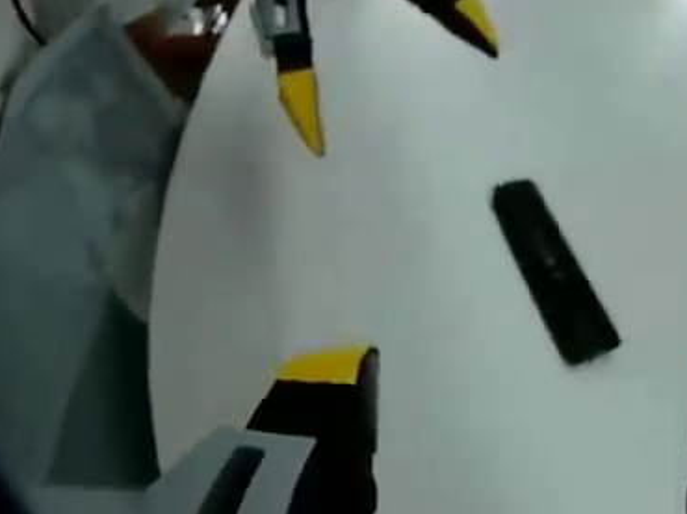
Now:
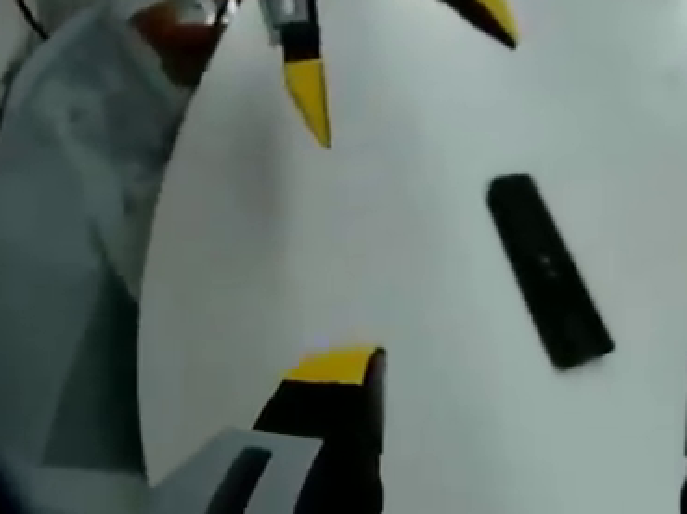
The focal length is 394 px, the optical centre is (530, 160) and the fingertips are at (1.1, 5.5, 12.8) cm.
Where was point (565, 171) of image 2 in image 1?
[564, 177]
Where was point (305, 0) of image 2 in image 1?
[296, 12]
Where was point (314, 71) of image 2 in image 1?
[307, 81]
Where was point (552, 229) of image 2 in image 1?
[556, 233]
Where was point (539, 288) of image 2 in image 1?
[547, 289]
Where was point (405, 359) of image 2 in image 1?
[400, 360]
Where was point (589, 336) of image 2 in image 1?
[597, 333]
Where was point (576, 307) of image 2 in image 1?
[584, 306]
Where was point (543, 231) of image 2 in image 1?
[548, 235]
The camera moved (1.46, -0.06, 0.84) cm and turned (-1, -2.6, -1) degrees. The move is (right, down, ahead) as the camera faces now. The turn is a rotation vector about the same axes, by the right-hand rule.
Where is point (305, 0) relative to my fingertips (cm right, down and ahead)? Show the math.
In image 1: (296, 12)
Lens distortion: too large to triangulate
Depth ≈ 17.5 cm
Right of the camera ≈ -12.1 cm
Down from the camera ≈ -8.6 cm
Offset = (right, down, depth) - fingertips = (-12.1, -8.6, 17.5) - (1.1, 5.5, 12.8) = (-13.2, -14.1, 4.7) cm
Between the fingers? no
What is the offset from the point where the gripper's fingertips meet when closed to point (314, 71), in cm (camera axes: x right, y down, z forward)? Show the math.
In image 1: (307, 81)
Lens distortion: too large to triangulate
Depth ≈ 17.7 cm
Right of the camera ≈ -11.1 cm
Down from the camera ≈ -4.6 cm
Offset = (right, down, depth) - fingertips = (-11.1, -4.6, 17.7) - (1.1, 5.5, 12.8) = (-12.2, -10.1, 4.9) cm
Between the fingers? no
